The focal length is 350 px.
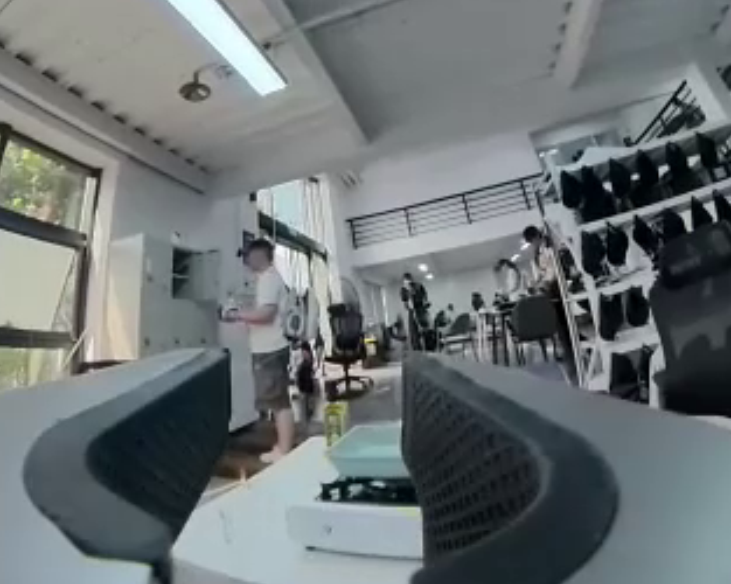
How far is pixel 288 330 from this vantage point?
104.21 inches

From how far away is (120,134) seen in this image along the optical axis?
236.5 centimetres

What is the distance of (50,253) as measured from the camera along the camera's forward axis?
7.415ft

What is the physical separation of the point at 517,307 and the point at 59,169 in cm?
444.5

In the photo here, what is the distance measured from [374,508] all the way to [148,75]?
8.967 ft

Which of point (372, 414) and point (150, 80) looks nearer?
point (150, 80)

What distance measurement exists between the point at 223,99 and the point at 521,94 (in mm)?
2619

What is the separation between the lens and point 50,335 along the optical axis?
89.31 inches

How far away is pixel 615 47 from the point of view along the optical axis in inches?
93.26

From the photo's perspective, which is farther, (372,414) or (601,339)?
(372,414)

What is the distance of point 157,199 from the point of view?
2.967 m

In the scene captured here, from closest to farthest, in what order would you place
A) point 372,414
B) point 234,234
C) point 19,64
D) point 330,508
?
point 330,508
point 19,64
point 372,414
point 234,234

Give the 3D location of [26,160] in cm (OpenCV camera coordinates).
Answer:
(-270.5, -88.1, 193.8)

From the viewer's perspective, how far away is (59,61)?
4.945 ft

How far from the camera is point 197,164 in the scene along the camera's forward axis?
11.032 feet

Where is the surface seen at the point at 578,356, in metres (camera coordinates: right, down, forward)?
(1.616, 0.551, 2.681)

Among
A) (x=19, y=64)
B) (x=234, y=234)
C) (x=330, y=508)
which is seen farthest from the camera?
(x=234, y=234)

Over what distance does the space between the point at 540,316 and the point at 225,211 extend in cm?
367.6

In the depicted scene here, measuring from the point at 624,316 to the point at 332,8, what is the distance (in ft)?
8.703

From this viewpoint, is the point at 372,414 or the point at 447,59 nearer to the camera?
the point at 447,59

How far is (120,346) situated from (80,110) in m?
1.859

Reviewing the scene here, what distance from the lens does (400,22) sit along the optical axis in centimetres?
187.6

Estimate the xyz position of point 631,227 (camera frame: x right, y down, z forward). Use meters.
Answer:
(1.767, -0.316, 2.121)
